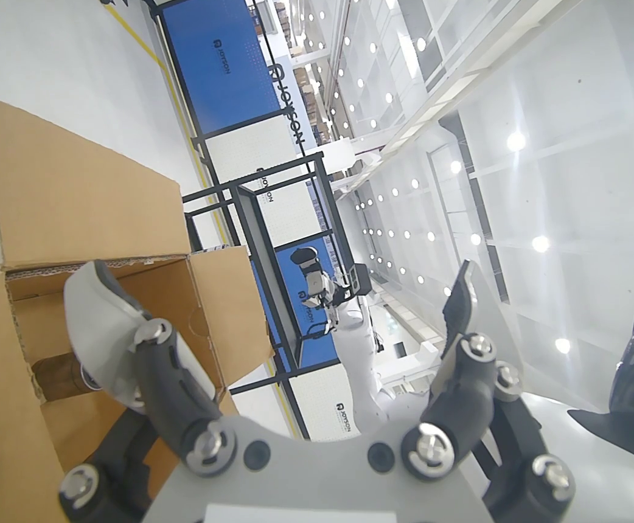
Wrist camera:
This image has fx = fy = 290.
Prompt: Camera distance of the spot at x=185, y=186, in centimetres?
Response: 250.6 centimetres

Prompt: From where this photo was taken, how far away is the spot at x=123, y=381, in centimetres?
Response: 8.5 centimetres

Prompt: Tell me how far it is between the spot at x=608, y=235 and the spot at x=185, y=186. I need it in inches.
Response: 209.7 inches

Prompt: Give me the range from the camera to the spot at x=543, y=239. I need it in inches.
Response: 178.0 inches

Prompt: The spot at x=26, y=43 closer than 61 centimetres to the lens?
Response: no

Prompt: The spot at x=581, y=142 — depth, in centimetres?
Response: 376.2 centimetres

